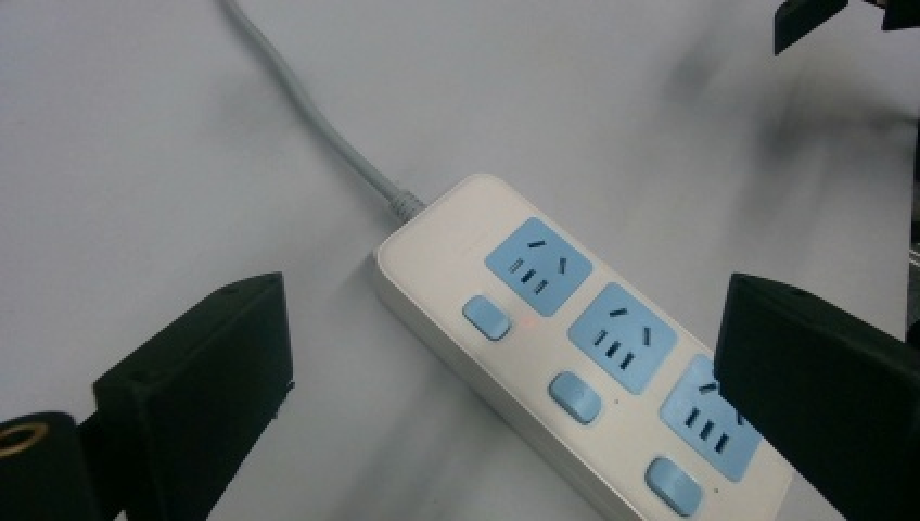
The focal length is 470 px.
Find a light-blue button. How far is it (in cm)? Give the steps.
Location: (576, 396)
Edge pixels: (555, 377), (595, 417)
Size in pixels = √((595 - 555)² + (417 - 377)²) = 57 px
True size ≈ 1.9 cm
Depth = focal length · true size / size in pixels = 470 · 1.9 / 57 = 15.7 cm
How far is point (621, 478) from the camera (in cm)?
15.5
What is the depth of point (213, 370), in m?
0.068
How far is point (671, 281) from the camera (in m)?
0.232
